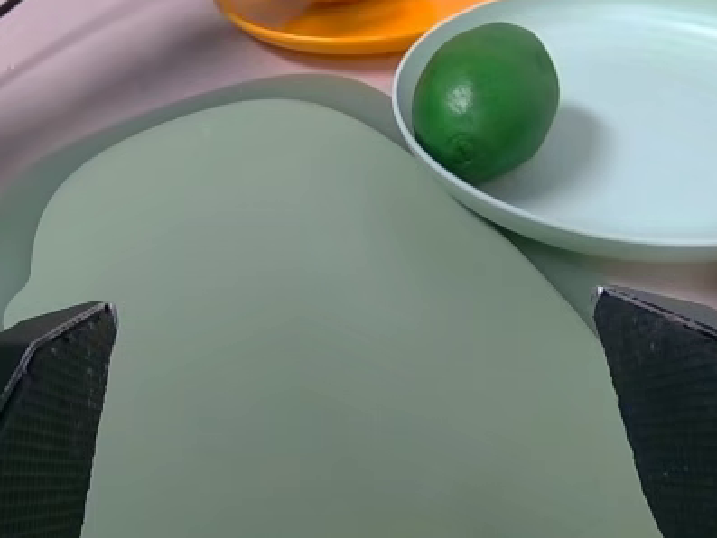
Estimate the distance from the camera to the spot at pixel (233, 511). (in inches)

8.1

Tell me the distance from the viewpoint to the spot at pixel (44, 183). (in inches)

13.0

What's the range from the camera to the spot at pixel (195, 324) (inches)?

10.2

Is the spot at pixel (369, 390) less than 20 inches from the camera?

Yes

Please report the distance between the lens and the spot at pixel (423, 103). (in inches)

11.2

